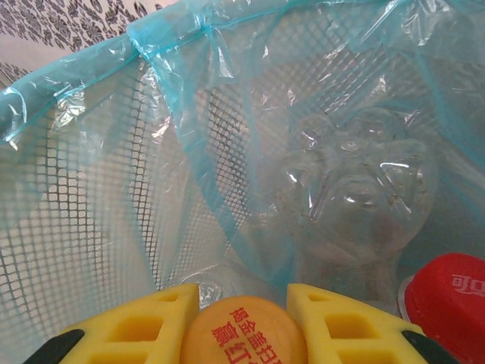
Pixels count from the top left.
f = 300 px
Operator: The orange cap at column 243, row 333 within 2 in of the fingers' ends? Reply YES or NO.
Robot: YES.
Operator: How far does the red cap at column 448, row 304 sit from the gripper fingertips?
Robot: 5.6 cm.
